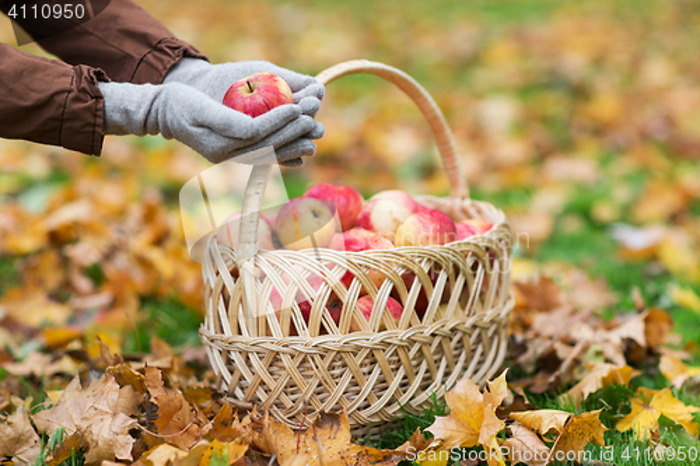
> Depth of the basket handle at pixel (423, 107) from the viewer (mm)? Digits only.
1001
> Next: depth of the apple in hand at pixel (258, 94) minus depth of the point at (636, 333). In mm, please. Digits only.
-222
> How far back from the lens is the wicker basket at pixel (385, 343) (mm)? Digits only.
818
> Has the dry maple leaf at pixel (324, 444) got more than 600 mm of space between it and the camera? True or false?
True.
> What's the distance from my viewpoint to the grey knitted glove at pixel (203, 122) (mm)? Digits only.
766
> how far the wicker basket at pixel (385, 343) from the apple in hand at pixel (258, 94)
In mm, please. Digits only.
275
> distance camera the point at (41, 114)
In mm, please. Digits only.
788
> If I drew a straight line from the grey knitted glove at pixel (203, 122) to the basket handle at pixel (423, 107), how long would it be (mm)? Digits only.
330
